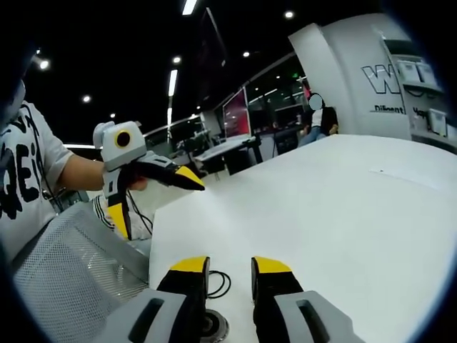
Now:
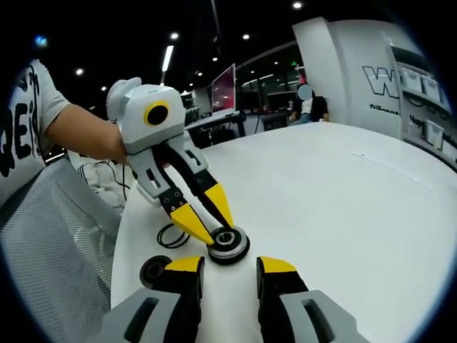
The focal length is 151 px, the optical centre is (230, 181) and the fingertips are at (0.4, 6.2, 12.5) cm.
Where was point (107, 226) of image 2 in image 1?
[131, 264]
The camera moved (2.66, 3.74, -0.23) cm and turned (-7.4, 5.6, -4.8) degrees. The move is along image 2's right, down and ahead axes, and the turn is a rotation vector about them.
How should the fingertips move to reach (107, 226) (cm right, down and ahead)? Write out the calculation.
Same point in image 1: (131, 264)
Lens distortion: too large to triangulate
Depth by eye ≈ 20.5 cm
Right of the camera ≈ -23.0 cm
Down from the camera ≈ 8.3 cm
Offset = (right, down, depth) - fingertips = (-23.0, 8.3, 20.5) - (0.4, 6.2, 12.5) = (-23.4, 2.1, 8.0) cm
Between the fingers? no
